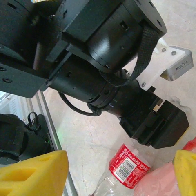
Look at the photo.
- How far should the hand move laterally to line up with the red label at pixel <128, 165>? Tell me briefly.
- 14mm to the right, roughly.
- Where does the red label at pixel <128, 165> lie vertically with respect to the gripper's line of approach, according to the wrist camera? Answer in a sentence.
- Jog 127mm down.
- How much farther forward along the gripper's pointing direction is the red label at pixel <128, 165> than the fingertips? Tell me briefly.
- About 106mm.
